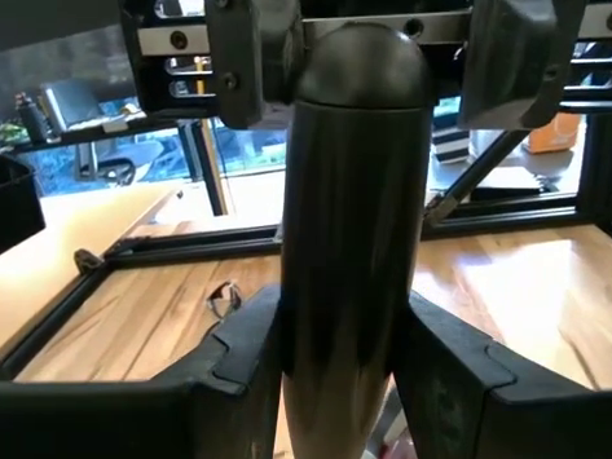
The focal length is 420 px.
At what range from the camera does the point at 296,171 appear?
0.083 meters

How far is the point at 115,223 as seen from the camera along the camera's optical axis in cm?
88.3

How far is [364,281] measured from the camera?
0.084 m

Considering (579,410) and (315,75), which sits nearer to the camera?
(579,410)

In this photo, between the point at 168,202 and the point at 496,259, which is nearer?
the point at 496,259

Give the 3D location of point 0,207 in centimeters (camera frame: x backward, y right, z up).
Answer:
(-25.4, -19.2, 1.4)

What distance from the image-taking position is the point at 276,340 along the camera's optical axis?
0.083 metres

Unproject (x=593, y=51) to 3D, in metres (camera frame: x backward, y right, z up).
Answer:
(-0.147, 0.098, 0.061)

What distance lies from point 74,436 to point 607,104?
0.579ft

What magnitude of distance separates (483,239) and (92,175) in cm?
293.9

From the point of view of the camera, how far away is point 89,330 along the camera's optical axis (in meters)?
0.530

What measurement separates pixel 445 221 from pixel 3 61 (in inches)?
134.80

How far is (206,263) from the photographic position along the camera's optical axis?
0.651 meters

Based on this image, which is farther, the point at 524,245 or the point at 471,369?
the point at 524,245

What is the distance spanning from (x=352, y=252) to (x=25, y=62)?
3.606 m

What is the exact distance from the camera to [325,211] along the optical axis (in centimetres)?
8.1

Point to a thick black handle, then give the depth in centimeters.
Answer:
[356, 230], 8.1 centimeters

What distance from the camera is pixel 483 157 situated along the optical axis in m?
0.578
